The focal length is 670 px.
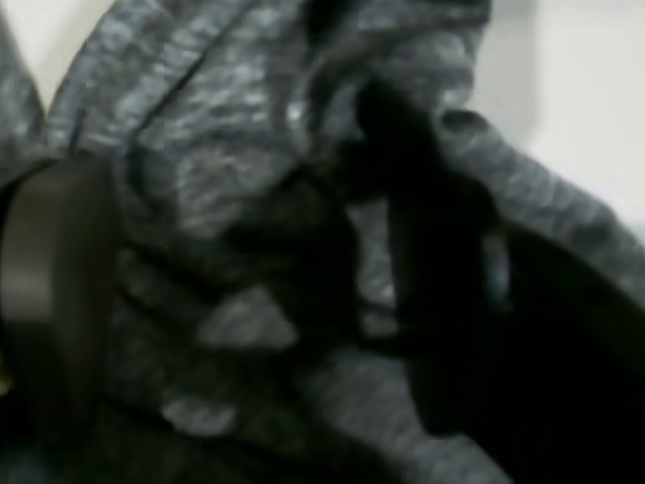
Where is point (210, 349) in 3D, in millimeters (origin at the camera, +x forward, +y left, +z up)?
(108, 19, -18)

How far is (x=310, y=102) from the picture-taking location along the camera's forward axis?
0.106m

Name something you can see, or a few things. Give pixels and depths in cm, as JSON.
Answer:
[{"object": "gathered cloth", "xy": [243, 144], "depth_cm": 10.6}]

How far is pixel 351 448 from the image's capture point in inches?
4.35

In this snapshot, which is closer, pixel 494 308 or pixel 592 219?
pixel 494 308

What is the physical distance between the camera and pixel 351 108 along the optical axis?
0.348 ft

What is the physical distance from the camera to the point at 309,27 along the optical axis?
0.106 metres

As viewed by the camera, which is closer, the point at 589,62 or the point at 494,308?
the point at 494,308

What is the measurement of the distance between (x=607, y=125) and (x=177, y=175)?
0.258 feet

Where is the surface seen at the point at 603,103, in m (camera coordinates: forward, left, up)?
(0.127, -0.050, 0.025)

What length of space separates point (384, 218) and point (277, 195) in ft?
0.057

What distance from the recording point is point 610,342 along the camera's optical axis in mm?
71

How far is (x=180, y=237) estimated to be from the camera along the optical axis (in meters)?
0.106

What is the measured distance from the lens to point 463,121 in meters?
0.106

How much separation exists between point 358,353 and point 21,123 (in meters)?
0.068

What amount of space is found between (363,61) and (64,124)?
5.0 centimetres

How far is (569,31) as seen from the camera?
122 millimetres
